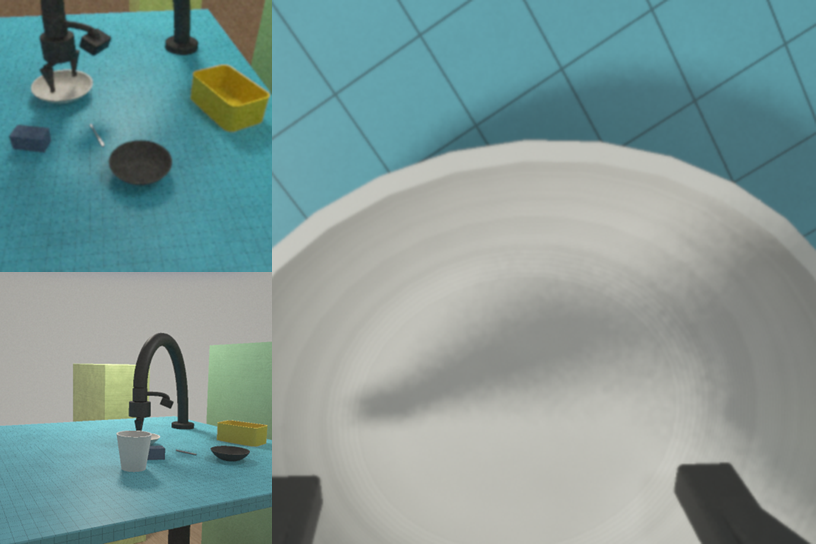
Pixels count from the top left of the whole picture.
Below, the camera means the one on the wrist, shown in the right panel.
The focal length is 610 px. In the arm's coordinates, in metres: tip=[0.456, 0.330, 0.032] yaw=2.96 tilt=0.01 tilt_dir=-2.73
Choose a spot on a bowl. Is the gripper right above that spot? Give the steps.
Bowl: pixel (528, 393)
Spot straight below the gripper: (491, 424)
Error right in the image ≈ 0.008 m
Error up in the image ≈ 0.008 m
Image right, in the arm's axes = (cos(yaw), sin(yaw)) = (cos(2.96), sin(2.96)) = (-0.984, 0.181)
Image up, in the arm's axes = (-sin(yaw), cos(yaw)) = (-0.181, -0.984)
Move = error right · image right + error up · image up = 0.008 · (-0.984, 0.181) + 0.008 · (-0.181, -0.984) = (-0.009, -0.006) m
New position = tip + move = (0.456, 0.330) + (-0.009, -0.006) = (0.447, 0.324) m
Distance to move = √((-0.009)² + (-0.006)²) = 0.011 m
Lined up (within 0.02 m)? 0.011 < 0.02, so yes
